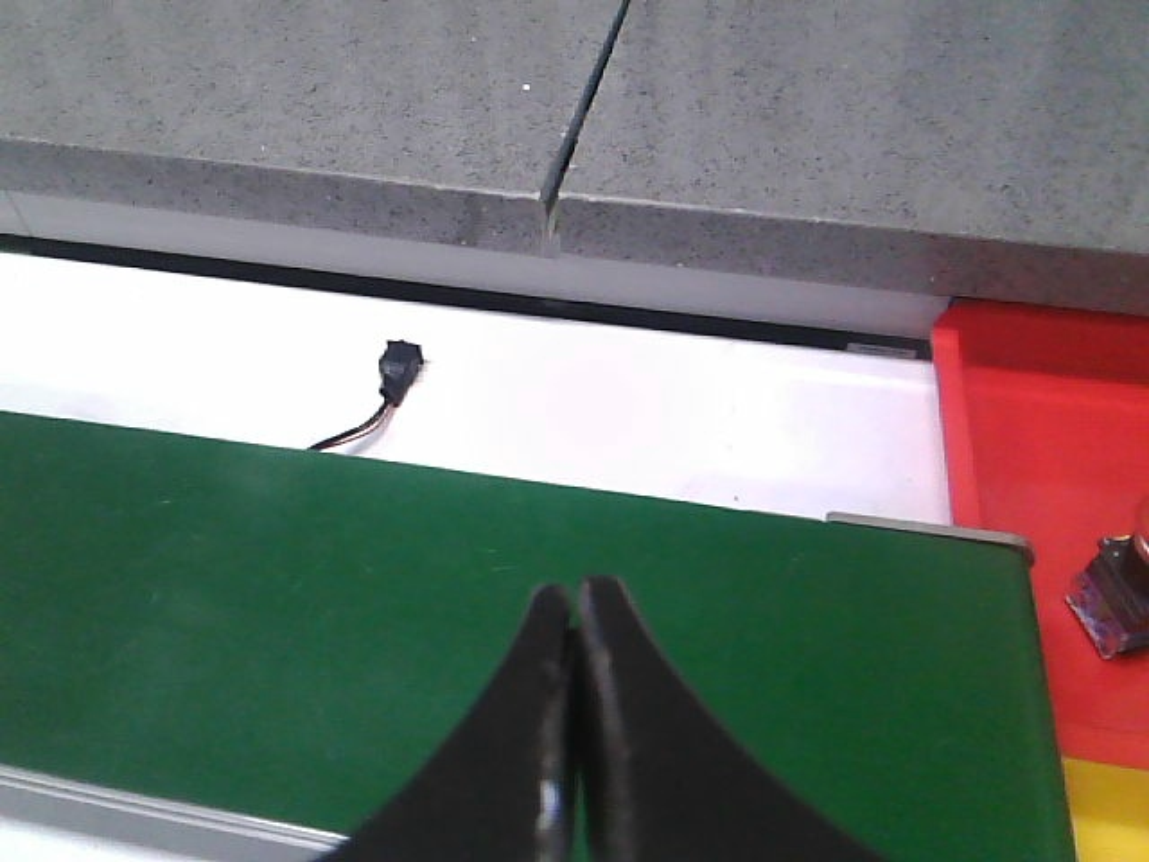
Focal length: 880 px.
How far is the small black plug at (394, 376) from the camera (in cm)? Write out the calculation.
Physical size: about 3.7 cm
Endpoints: (385, 399), (409, 343)
Apparent size = sqrt((409 - 385)^2 + (399 - 343)^2) = 61 px
Depth = focal length * physical size / apparent size = 880 * 3.7 / 61 = 53.4 cm
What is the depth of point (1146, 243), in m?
0.431
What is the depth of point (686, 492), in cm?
45.2
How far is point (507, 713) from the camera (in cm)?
8.1
